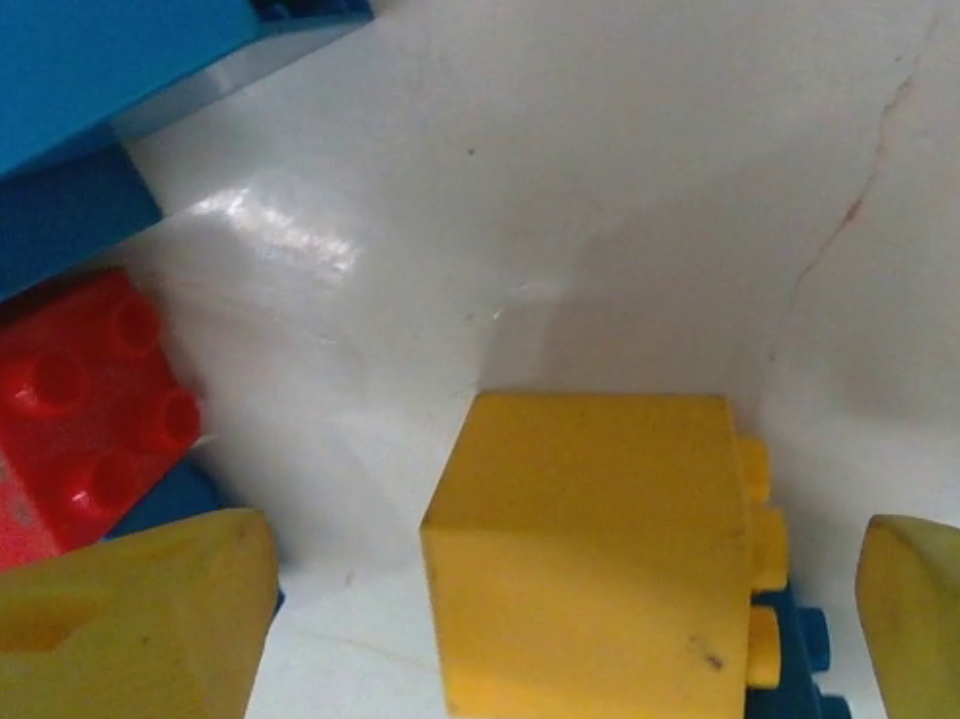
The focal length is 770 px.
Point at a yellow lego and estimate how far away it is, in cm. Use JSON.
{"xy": [590, 560], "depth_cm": 8.8}
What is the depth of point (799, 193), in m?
0.101
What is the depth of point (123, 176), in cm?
10.7
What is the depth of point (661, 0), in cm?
9.4
